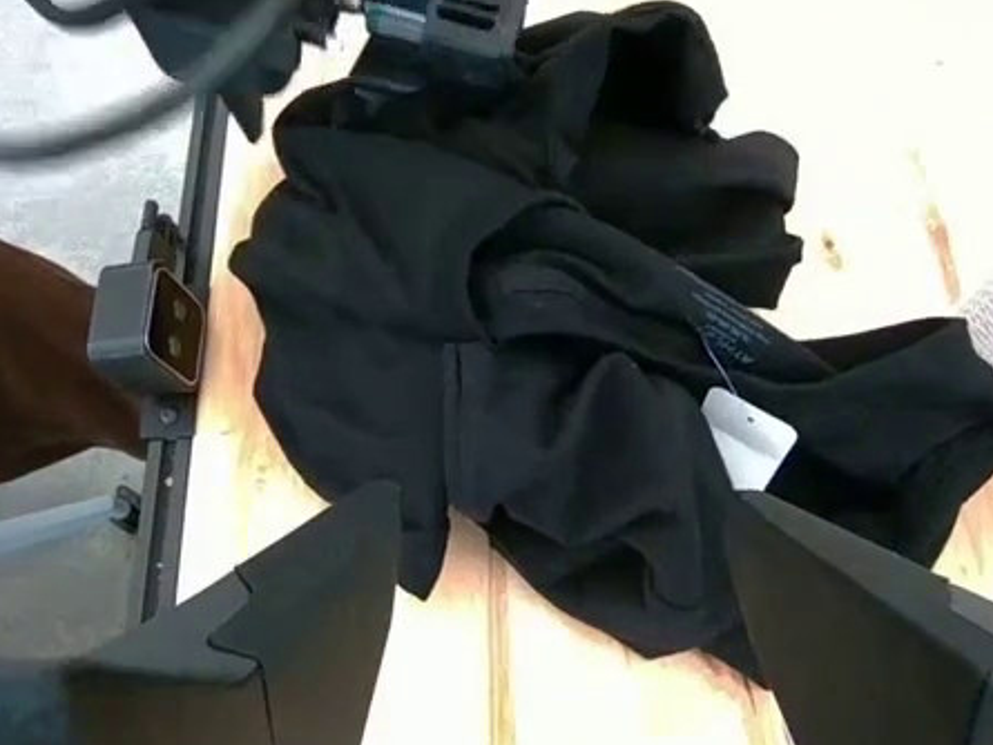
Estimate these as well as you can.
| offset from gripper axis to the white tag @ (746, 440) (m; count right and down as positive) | 0.085, 0.058 |
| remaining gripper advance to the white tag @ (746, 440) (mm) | 159 |
